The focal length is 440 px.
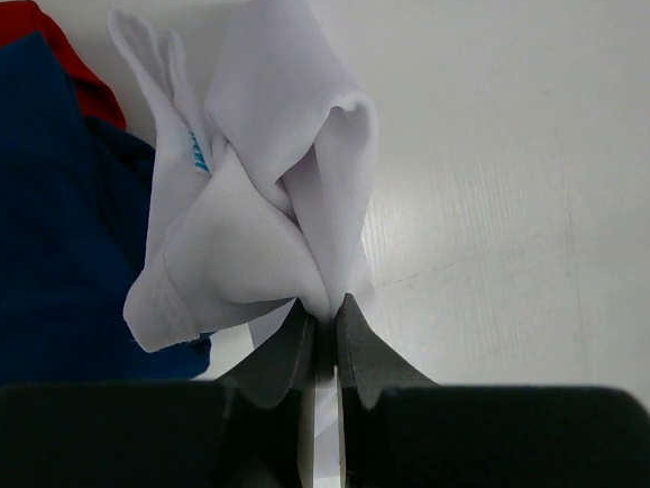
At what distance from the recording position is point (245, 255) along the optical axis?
12.8cm

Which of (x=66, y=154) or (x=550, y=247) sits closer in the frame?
(x=66, y=154)

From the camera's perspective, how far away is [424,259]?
337 millimetres

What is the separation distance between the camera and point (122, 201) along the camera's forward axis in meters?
0.22

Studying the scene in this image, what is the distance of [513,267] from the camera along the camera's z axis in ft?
1.19

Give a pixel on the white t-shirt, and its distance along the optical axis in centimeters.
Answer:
(274,199), 13.3 centimeters

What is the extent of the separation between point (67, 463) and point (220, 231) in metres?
0.10

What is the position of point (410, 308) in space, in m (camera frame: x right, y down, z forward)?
(0.066, 0.050, 0.339)

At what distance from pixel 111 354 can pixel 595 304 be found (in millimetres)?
395

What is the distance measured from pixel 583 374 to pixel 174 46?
0.43 metres

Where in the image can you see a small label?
[195, 147]

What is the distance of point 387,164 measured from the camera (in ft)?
1.05

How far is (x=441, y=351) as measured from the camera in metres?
0.35

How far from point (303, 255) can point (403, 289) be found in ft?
0.71

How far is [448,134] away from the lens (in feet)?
1.08

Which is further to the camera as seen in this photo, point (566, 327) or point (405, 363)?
point (566, 327)

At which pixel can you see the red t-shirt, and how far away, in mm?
(5, 30), 230 mm

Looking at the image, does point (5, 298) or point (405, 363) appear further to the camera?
point (5, 298)

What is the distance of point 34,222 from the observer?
0.20 metres

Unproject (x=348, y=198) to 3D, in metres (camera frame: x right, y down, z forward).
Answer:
(0.008, -0.015, 0.141)
